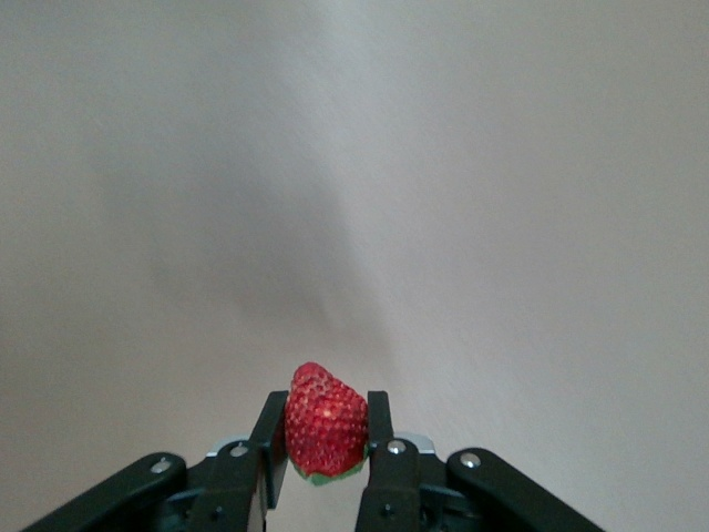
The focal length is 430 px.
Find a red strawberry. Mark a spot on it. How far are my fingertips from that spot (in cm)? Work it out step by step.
Where the fingertips would meet: at (329, 423), depth ≈ 16.4 cm
Red strawberry: at (326, 412), depth ≈ 13.2 cm
Ahead = object depth − fingertip depth = 13.2 − 16.4 = -3.2 cm
Right of the fingertips ≈ 0.1 cm
Down from the fingertips ≈ -1.5 cm
Total distance = √(ahead² + right² + down²) = √((-3.2)² + 0.1² + (-1.5)²) = 3.5 cm
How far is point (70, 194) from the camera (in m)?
0.247
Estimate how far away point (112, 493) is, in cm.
10.2
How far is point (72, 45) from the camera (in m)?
0.262
